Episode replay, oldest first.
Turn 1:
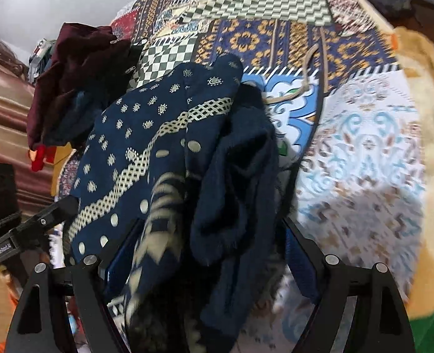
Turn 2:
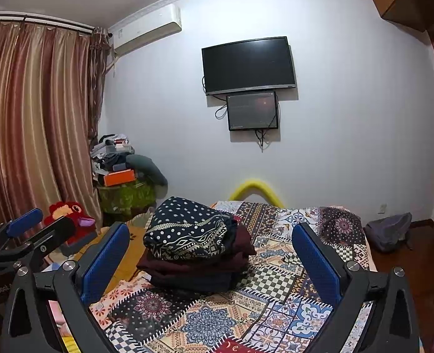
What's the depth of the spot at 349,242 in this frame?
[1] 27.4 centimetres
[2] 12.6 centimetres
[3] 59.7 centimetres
[3]
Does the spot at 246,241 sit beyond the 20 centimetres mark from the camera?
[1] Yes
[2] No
[1]
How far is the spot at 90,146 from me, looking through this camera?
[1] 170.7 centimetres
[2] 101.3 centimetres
[1]
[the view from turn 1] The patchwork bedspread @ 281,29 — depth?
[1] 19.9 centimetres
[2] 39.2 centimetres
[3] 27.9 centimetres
[1]
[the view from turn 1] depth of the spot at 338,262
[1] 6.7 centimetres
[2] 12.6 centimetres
[1]
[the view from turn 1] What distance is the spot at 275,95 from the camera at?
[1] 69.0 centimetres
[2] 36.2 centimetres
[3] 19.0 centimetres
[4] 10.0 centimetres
[3]
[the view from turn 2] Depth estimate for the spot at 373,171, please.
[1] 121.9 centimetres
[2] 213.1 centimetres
[1]
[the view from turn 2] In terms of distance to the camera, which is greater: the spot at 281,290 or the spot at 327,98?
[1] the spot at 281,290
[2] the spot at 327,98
[2]
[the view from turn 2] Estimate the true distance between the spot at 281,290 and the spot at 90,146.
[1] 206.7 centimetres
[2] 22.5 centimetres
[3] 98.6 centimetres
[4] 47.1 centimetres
[1]
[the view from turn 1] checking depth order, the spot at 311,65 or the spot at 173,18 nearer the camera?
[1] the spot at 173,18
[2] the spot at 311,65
[2]
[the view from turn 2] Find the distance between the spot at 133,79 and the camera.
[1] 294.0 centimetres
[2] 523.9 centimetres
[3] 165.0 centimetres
[3]
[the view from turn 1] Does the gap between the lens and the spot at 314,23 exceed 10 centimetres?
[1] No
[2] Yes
[2]
